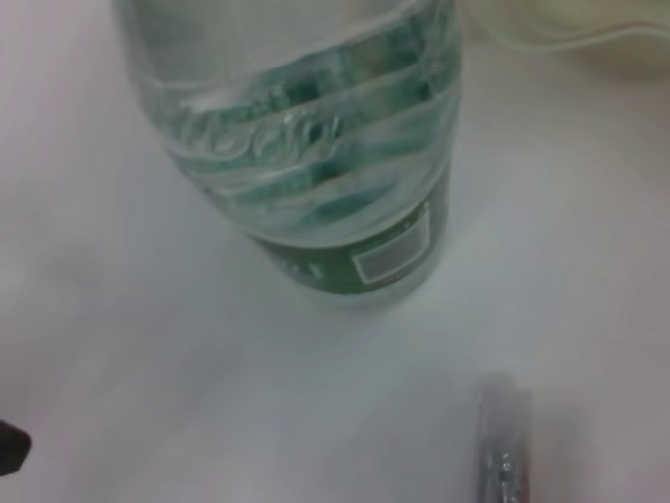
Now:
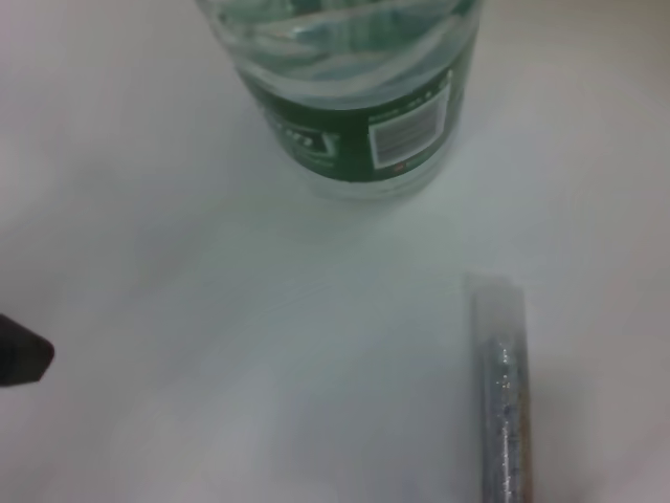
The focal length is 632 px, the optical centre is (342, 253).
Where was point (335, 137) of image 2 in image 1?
[321, 266]
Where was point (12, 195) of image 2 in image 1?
[14, 317]
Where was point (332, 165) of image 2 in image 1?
[321, 283]
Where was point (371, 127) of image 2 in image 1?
[354, 257]
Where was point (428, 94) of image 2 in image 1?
[407, 225]
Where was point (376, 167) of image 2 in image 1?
[365, 283]
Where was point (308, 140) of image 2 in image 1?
[295, 267]
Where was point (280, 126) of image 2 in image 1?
[269, 253]
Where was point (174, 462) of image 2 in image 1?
out of view
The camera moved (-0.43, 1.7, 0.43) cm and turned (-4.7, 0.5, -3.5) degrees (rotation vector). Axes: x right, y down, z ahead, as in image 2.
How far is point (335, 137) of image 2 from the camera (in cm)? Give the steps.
Same point in image 1: (321, 266)
Lens distortion: small
With the camera's turn undone = (321, 266) rotated by (4.7, -0.5, 3.5) degrees = (316, 213)
Shift in y = 213 - 137 = 76 px
Pixels from centre = 213 - 253 = -40 px
Depth = (focal length × move down - pixels from centre × move ahead) / shift = (632 × 1.7 - (-40) × 0.43) / 76 = (1074.4 - (-17.2)) / 76 = 1091.6 / 76 = 14.4 cm
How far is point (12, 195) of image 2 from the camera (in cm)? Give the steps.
Same point in image 1: (14, 317)
Lens distortion: small
With the camera's turn undone = (14, 317) rotated by (4.7, -0.5, 3.5) degrees = (6, 245)
Shift in y = 245 - 195 = 50 px
Pixels from centre = 245 - 253 = -8 px
Depth = (focal length × move down - pixels from centre × move ahead) / shift = (632 × 1.7 - (-8) × 0.43) / 50 = (1074.4 - (-3.44)) / 50 = 1077.84 / 50 = 21.6 cm
